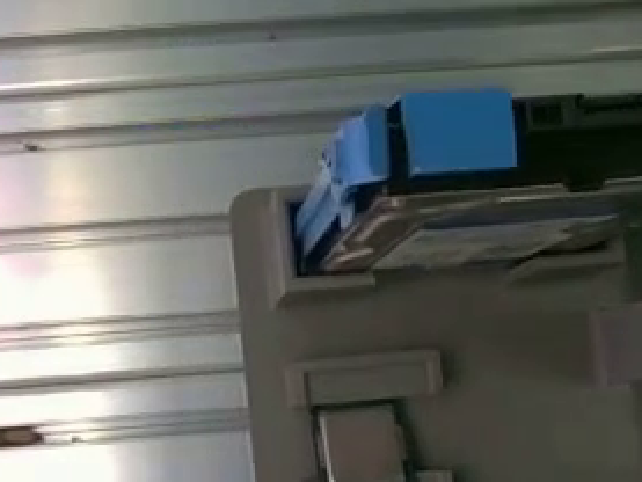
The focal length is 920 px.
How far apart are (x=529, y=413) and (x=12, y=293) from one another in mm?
214

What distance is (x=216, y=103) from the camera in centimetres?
38.8

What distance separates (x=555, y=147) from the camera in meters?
0.236

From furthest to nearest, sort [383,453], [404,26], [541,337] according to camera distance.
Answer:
[404,26] > [541,337] > [383,453]

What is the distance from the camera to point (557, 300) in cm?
38.4

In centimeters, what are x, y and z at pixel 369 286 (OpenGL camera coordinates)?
(1.7, -1.7, -34.0)

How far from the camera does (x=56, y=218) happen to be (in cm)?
37.0

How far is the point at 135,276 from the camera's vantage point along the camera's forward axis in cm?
37.0

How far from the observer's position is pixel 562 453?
0.374 m

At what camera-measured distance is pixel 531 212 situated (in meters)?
0.259

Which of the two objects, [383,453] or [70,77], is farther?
[70,77]

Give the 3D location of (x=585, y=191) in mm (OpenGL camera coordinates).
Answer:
(64, 11, -238)

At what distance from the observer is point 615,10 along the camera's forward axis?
41.9 cm

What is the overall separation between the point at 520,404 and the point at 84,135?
0.208 meters

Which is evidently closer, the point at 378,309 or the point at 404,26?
the point at 378,309

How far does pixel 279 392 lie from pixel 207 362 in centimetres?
3.2

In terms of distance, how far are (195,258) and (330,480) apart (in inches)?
4.11

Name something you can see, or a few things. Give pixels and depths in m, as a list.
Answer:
- holder [499, 469]: 0.368 m
- small chip [353, 446]: 0.353 m
- disk [594, 144]: 0.237 m
